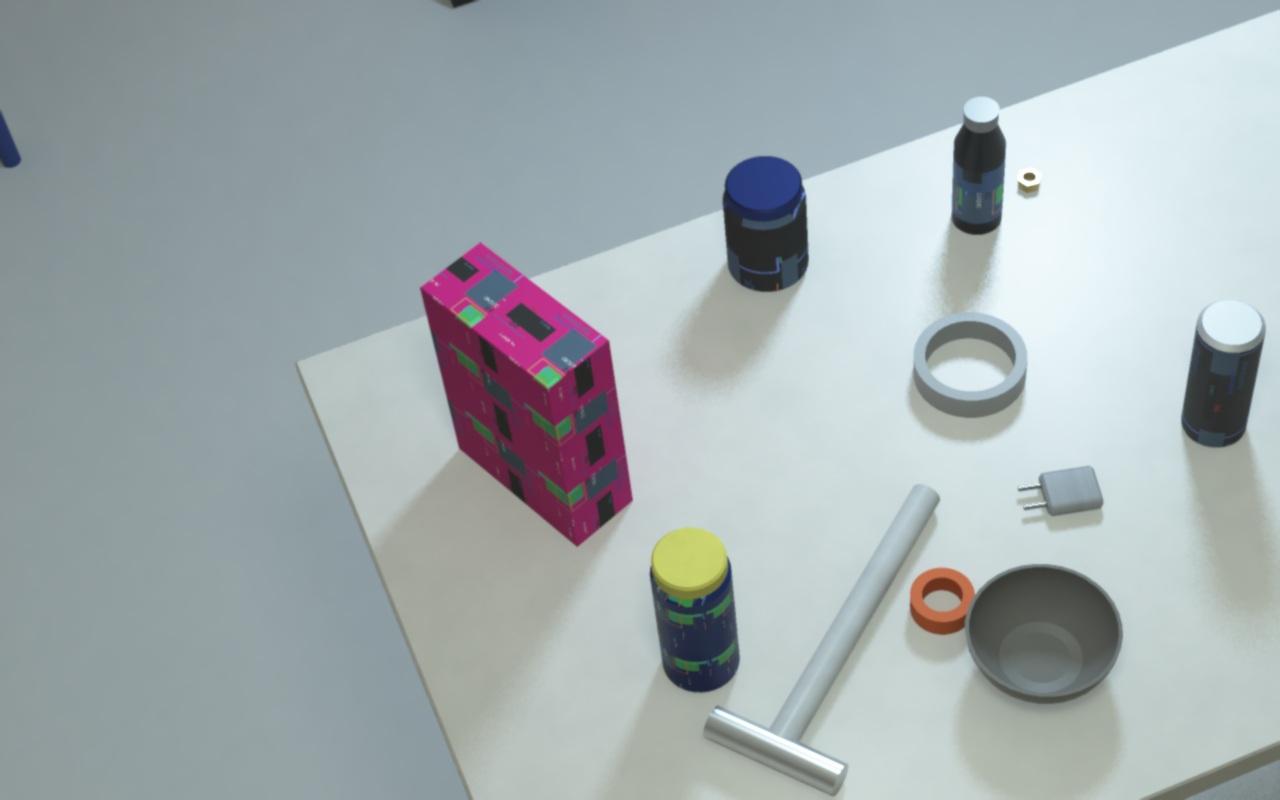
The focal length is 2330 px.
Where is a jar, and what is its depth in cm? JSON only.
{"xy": [765, 224], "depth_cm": 198.4}
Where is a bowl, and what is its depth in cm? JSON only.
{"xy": [1043, 633], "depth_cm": 181.6}
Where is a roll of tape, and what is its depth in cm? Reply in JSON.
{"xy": [940, 583], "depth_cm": 184.5}
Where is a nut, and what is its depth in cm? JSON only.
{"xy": [1029, 185], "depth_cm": 209.5}
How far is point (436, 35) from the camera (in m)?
3.448
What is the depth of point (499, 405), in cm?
184.0
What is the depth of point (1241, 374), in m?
1.834
